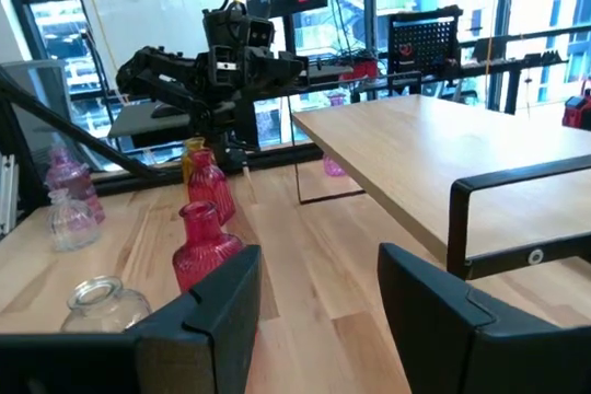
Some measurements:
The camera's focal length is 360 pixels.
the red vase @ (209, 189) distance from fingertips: 42.9 cm
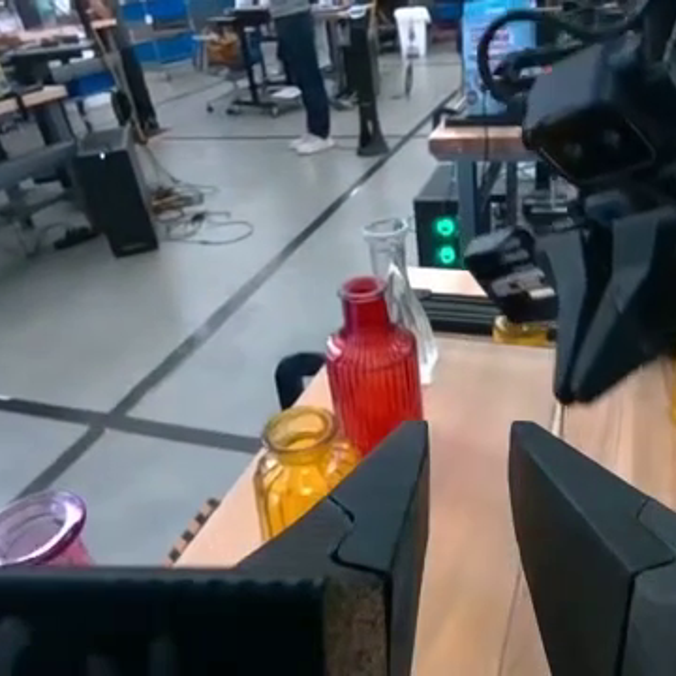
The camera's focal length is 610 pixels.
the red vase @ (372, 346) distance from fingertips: 26.3 cm
